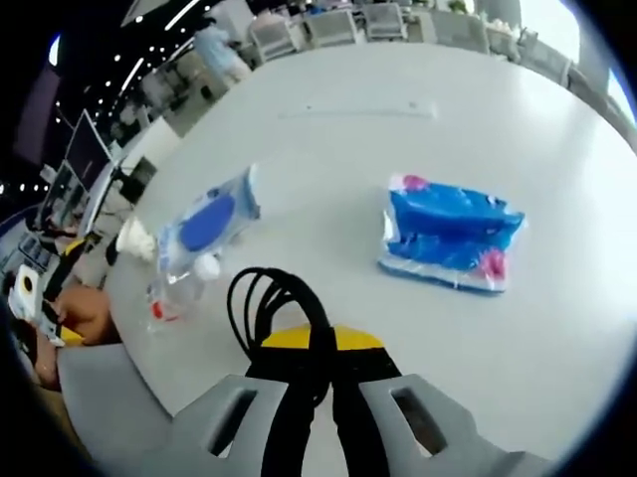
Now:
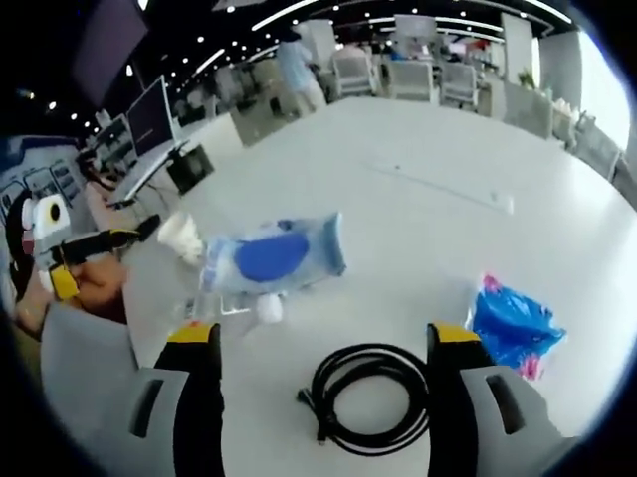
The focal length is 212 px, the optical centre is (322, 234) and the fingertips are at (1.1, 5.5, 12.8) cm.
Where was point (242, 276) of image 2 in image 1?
[187, 251]
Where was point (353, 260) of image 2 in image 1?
[274, 201]
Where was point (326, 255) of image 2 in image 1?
[246, 204]
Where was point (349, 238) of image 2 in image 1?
[270, 182]
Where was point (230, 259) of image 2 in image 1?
[176, 241]
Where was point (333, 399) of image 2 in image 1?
[269, 328]
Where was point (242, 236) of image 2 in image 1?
[182, 217]
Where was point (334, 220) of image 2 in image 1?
[249, 171]
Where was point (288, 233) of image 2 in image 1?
[216, 199]
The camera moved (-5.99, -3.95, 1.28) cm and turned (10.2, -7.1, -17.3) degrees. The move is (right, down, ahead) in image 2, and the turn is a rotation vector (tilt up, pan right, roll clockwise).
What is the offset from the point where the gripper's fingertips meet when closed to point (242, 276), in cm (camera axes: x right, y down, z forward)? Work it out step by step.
In image 1: (187, 251)
Lens distortion: too large to triangulate
Depth ≈ 27.3 cm
Right of the camera ≈ -11.0 cm
Down from the camera ≈ 5.8 cm
From the fingertips = (right, down, depth) − fingertips = (-11.0, 5.8, 27.3) − (1.1, 5.5, 12.8) = (-12.1, 0.3, 14.5) cm
If I closed now, would that point be between the fingertips? no
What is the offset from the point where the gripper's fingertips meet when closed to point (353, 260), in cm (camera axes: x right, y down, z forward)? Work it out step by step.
In image 1: (274, 201)
Lens distortion: small
Corrected for the turn = (274, 201) rotated by (-10.2, 7.1, 17.3) degrees = (307, 230)
Disparity in x = 307 − 353 = -46 px
Pixels from centre = 307 − 322 = -15 px
Depth = (focal length × move right − pixels from centre × move ahead) ÷ disparity = (212 × (-5.99) − (-15) × 1.28) ÷ (-46) = (-1269.88 − (-19.2)) ÷ (-46) = -1250.68 ÷ (-46) = 27.2 cm
Right of the camera = (x − centre x) × depth ÷ focal length = (353 − 322) × 27.2 ÷ 212 = 4.0 cm
Down from the camera = (y − centre y) × depth ÷ focal length = (260 − 234) × 27.2 ÷ 212 = 3.3 cm
From the fingertips = (right, down, depth) − fingertips = (4.0, 3.3, 27.2) − (1.1, 5.5, 12.8) = (2.9, -2.2, 14.4) cm
If I closed now, would that point be between the fingertips? no
